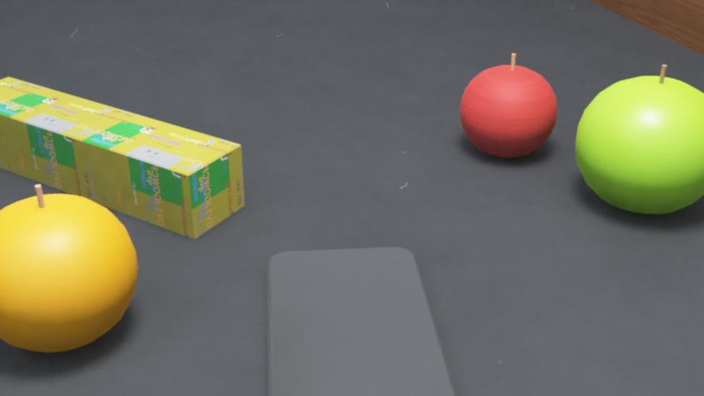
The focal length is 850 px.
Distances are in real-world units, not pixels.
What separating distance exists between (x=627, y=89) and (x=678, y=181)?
5.7 cm

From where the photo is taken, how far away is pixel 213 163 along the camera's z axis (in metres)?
0.456

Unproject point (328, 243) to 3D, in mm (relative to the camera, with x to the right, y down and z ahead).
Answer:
(-13, 24, 459)

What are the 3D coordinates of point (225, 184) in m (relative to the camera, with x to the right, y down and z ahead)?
(-0.070, -0.008, 0.470)

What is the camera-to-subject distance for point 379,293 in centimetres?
40.4

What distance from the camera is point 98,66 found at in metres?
0.696

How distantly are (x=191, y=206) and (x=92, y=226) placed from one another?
0.097 m

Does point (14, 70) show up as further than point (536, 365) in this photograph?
Yes

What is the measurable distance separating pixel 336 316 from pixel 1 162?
26.5cm

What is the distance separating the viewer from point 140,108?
62.0 centimetres

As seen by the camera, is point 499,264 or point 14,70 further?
point 14,70

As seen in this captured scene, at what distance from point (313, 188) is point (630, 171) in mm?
183

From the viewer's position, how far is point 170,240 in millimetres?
460

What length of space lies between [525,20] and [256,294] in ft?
1.658

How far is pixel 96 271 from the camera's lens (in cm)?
35.0

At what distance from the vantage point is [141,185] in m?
0.465

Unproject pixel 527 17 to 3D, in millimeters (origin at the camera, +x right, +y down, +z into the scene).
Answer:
(171, -176, 826)

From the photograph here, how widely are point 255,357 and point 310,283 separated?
0.052 meters

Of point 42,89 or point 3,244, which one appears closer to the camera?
point 3,244

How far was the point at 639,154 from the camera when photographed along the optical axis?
44.8cm

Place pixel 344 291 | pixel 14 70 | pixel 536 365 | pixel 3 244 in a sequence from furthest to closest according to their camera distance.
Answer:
pixel 14 70
pixel 344 291
pixel 536 365
pixel 3 244

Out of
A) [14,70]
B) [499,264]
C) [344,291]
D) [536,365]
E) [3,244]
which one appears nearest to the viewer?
[3,244]

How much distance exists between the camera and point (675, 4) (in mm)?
756
